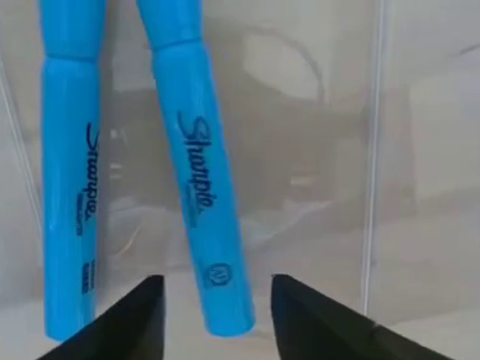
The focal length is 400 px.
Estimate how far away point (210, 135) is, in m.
0.110
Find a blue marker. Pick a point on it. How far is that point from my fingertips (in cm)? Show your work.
Where the fingertips would meet: at (222, 296), depth ≈ 11.0 cm
Blue marker: at (197, 180), depth ≈ 11.3 cm
Ahead = object depth - fingertip depth = 11.3 - 11.0 = 0.3 cm
Right of the fingertips ≈ -0.7 cm
Down from the fingertips ≈ -3.2 cm
Straight-line distance = √(ahead² + right² + down²) = √(0.3² + (-0.7)² + (-3.2)²) = 3.3 cm
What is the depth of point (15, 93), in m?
0.129
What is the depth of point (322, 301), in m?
0.088
